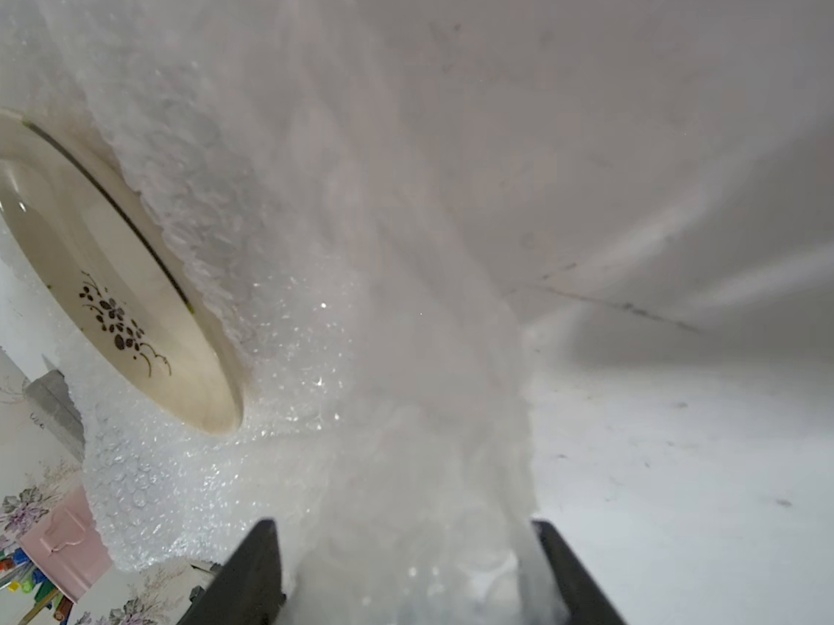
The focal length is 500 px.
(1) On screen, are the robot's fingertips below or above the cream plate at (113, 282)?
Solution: below
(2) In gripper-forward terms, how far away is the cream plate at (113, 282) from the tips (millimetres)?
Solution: 147
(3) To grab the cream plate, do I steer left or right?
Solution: left
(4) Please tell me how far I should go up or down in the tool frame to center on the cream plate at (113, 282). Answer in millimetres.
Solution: 24 down
